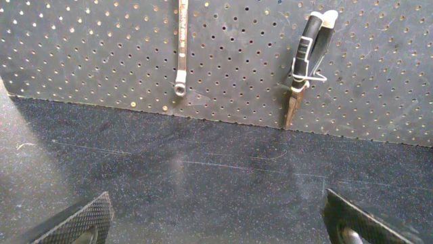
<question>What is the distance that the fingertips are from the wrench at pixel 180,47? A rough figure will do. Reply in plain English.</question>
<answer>My estimate: 244 mm.</answer>
